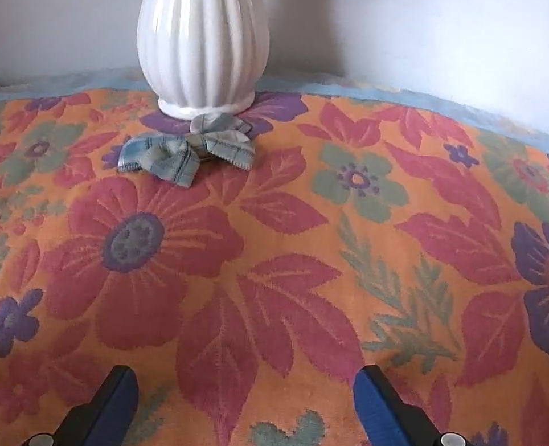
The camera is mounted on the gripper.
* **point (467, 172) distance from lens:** 8.8 inches.
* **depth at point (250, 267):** 6.0 inches.
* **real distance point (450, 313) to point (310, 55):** 11.0 inches.
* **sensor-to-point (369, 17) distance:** 11.4 inches.
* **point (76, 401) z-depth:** 4.0 inches.
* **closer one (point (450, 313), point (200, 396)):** Point (200, 396).
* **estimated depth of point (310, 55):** 12.7 inches.
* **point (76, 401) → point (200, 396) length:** 1.9 inches.
